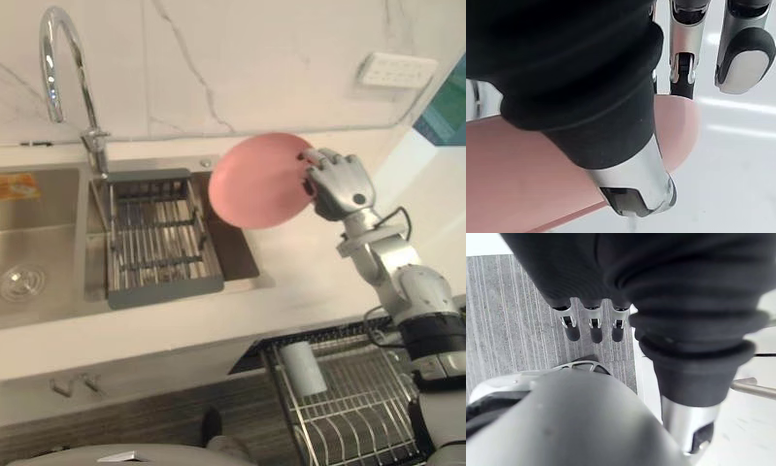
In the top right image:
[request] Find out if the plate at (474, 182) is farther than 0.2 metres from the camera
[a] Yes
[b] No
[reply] b
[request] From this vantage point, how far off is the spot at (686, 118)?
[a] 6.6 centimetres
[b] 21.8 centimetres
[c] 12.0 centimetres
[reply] c
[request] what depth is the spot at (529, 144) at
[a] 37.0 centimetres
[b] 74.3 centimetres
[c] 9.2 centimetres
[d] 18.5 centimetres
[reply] c
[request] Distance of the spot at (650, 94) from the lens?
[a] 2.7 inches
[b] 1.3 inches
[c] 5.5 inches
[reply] a
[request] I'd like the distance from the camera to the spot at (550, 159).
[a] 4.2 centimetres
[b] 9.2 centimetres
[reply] b
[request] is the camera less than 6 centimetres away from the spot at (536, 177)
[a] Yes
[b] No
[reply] b
